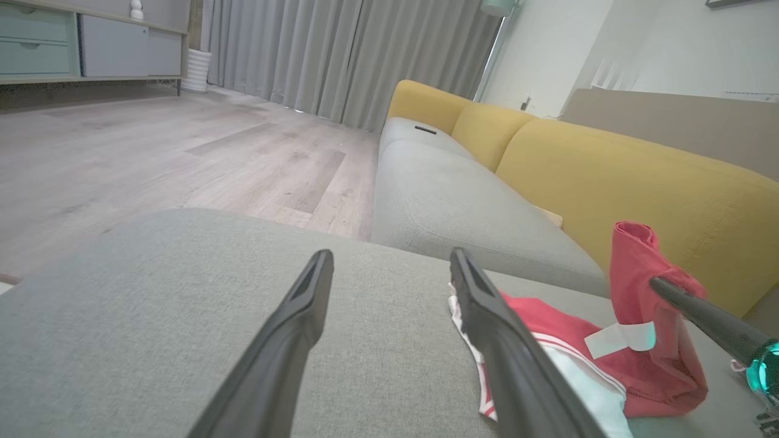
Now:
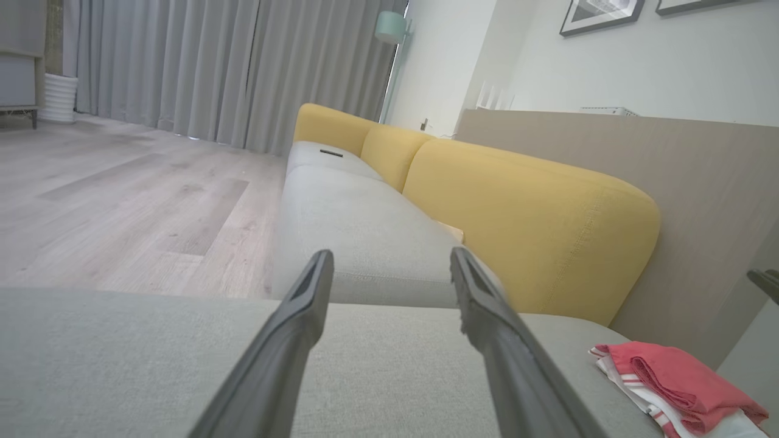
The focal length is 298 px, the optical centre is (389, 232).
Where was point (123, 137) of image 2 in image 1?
[244, 107]
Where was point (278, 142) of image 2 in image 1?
[372, 117]
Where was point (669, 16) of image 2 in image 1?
out of view
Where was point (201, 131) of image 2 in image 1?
[306, 105]
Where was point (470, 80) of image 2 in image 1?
[586, 56]
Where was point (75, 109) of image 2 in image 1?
[207, 81]
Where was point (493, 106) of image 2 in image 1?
[611, 85]
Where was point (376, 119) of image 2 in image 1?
[471, 97]
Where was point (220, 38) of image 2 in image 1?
[329, 15]
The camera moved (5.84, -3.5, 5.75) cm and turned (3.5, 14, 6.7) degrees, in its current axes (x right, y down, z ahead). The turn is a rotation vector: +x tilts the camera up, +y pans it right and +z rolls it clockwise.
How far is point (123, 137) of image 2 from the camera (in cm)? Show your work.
In image 1: (244, 107)
Lens distortion: too large to triangulate
Depth by eye ≈ 238.1 cm
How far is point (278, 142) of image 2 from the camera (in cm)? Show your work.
In image 1: (372, 117)
Lens distortion: small
Corrected for the turn = (372, 117) rotated by (-3.5, -14, -6.7) degrees = (285, 139)
Shift in x = 285 − 278 = 7 px, too small to triangulate
Depth by eye ≈ 342.7 cm
